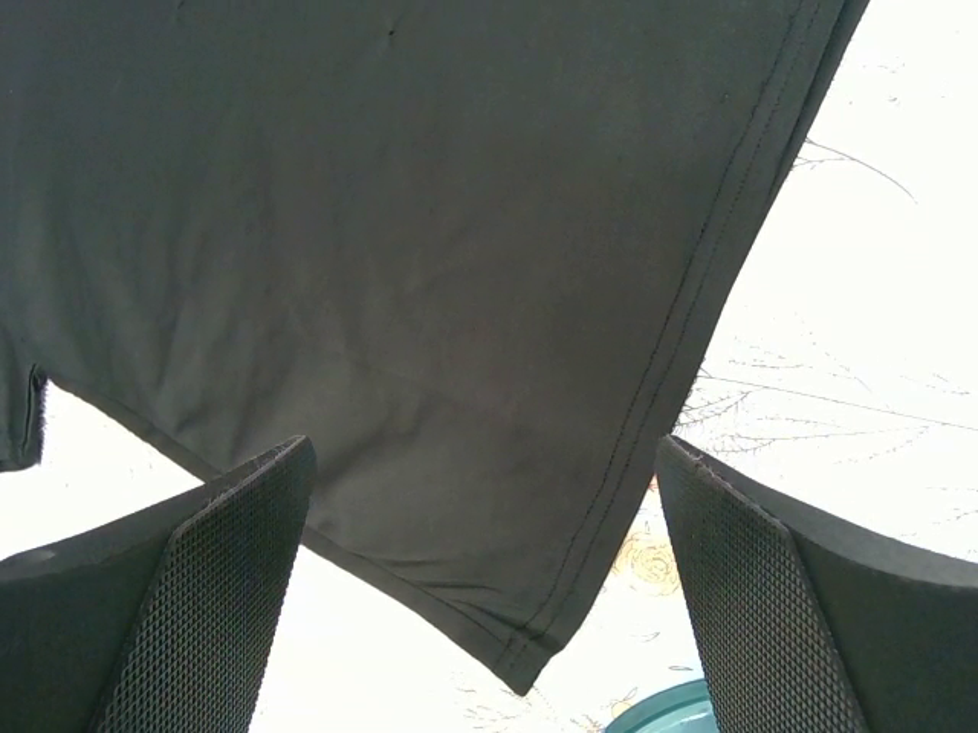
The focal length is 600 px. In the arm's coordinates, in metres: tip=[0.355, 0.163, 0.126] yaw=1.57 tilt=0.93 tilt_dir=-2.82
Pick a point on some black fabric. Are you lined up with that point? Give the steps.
Black fabric: at (430, 237)
Going straight down, the gripper lands at: (593, 418)
Error right in the picture ~ -0.077 m
Error up in the picture ~ 0.082 m
Picture right, in the arm's axes = (cos(yaw), sin(yaw)) = (cos(1.57), sin(1.57)) = (0.001, 1.000)
Picture up, in the arm's axes = (-sin(yaw), cos(yaw)) = (-1.000, 0.001)
Move = error right * picture right + error up * picture up = -0.077 * (0.001, 1.000) + 0.082 * (-1.000, 0.001) = (-0.082, -0.077) m
New position = tip + move = (0.355, 0.163) + (-0.082, -0.077) = (0.273, 0.086) m
Distance to move = sqrt((-0.082)**2 + (-0.077)**2) = 0.112 m
Lined up (within 0.02 m)? 0.112 >= 0.02, so no
